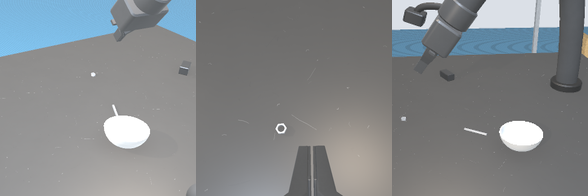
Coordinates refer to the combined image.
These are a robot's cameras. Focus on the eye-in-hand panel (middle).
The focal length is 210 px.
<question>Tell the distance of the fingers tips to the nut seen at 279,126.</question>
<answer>11.8 centimetres</answer>
